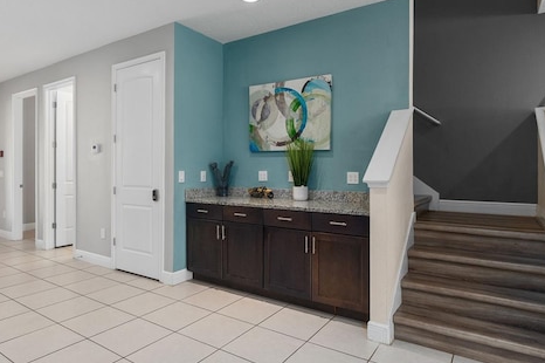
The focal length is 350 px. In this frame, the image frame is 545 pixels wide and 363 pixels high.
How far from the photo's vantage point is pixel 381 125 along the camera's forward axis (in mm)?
3328

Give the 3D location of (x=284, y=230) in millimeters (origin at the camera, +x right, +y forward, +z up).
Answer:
(107, 3268, -440)

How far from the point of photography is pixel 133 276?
4.07m

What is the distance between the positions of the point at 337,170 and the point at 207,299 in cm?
180

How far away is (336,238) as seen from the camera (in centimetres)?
299

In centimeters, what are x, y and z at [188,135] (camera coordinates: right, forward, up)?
(-94, 388, 52)

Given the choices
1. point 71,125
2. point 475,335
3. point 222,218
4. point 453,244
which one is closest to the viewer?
point 475,335

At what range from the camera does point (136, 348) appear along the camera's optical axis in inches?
99.5

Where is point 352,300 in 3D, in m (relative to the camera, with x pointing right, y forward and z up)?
(0.64, 2.94, -0.95)

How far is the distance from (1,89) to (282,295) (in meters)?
6.32

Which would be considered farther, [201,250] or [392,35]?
[201,250]

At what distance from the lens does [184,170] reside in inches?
151

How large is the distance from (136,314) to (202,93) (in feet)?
7.95

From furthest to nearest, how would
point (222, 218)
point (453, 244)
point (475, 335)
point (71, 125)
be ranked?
point (71, 125)
point (222, 218)
point (453, 244)
point (475, 335)

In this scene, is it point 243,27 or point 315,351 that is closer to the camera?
point 315,351

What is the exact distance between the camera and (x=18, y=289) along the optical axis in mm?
3626

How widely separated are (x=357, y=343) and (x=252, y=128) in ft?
8.00

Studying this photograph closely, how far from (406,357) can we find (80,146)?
14.7ft

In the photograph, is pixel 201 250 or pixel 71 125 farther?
pixel 71 125

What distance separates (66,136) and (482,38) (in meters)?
5.91

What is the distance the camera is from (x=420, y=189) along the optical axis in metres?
4.53

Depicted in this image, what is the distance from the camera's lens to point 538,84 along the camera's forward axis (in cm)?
396

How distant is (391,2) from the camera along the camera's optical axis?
321 cm
